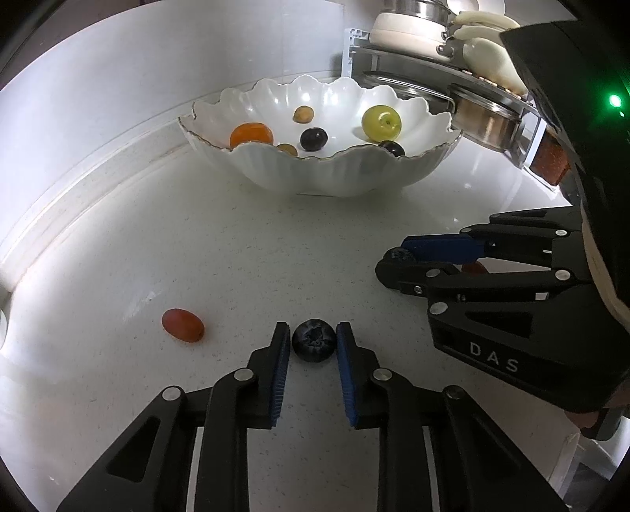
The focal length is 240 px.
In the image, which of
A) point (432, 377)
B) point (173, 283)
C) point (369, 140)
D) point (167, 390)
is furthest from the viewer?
point (369, 140)

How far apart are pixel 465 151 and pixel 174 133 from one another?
0.44 meters

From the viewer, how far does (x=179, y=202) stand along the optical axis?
0.662 feet

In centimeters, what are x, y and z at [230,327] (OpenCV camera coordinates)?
(-4.7, 3.4, 13.1)

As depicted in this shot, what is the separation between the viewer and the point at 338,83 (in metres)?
0.28

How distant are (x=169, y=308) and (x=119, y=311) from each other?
47 millimetres

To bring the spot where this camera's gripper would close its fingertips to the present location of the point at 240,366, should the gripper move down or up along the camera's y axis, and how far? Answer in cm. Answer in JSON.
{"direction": "down", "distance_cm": 1.8}

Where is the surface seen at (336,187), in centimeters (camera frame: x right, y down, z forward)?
(1.6, -5.3, 15.6)

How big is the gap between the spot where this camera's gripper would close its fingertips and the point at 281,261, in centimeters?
5.2

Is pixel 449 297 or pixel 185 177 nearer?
pixel 449 297

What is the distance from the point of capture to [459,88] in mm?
284

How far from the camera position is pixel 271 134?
0.22 metres

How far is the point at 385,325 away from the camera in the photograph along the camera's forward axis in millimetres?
132

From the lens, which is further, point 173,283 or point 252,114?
point 252,114

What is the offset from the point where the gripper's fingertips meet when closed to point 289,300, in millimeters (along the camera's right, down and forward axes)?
(-13, -15, 11)

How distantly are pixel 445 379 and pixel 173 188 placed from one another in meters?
0.29

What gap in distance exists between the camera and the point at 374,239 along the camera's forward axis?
0.17m

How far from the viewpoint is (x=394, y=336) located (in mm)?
128

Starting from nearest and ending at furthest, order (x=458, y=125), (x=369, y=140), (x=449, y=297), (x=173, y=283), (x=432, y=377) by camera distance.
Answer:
(x=449, y=297)
(x=432, y=377)
(x=173, y=283)
(x=369, y=140)
(x=458, y=125)

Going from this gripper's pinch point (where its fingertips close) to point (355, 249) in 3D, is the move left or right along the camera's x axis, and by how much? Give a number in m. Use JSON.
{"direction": "right", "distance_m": 0.030}

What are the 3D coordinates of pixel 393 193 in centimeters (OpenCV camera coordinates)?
(7.5, -6.9, 20.9)

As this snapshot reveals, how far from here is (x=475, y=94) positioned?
26.3 centimetres

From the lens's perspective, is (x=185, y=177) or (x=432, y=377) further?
(x=185, y=177)

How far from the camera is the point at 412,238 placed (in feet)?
0.49

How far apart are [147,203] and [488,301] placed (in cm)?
28.4

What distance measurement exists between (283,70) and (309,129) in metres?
0.25

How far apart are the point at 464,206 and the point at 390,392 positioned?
0.21m
